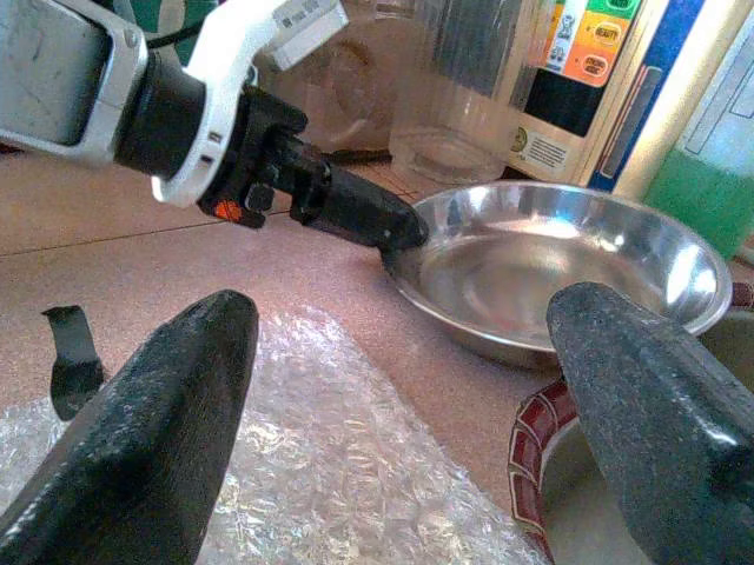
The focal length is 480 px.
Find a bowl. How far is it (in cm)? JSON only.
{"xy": [555, 258], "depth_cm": 28.7}
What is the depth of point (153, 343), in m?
0.072
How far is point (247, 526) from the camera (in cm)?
12.4
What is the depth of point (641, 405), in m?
0.068
